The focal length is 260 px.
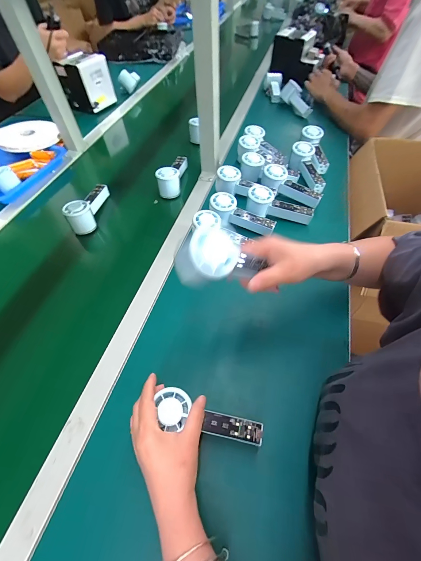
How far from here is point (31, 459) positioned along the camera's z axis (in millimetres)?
424

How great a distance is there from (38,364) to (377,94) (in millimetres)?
1110

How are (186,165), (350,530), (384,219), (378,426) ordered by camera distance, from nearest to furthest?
(350,530) < (378,426) < (384,219) < (186,165)

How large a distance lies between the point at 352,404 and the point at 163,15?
2.137 metres

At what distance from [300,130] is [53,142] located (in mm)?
839

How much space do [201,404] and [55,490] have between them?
214 millimetres

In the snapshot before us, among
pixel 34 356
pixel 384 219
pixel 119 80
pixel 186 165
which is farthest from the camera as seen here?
pixel 119 80

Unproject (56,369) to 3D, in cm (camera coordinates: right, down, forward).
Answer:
(-30.1, 17.3, 50.7)

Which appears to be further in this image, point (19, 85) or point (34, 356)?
point (19, 85)

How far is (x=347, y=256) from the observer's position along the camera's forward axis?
0.376 metres

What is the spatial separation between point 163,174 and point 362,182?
63.9cm

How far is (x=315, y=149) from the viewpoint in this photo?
70.4cm

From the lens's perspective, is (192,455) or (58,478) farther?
(58,478)

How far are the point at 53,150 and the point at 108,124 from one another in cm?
34.2

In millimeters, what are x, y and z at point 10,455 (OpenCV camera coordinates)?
(-320, 280, 415)

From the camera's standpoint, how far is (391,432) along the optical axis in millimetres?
234

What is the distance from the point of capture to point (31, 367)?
0.488 m

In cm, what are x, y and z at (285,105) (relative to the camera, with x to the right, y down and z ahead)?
(28.8, -67.7, 100.2)

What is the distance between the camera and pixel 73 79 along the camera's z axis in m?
0.872

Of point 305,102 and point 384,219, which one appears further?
point 305,102

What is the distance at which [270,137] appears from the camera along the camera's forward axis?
1013 mm

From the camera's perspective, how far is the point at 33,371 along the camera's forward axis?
486mm

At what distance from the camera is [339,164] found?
989mm
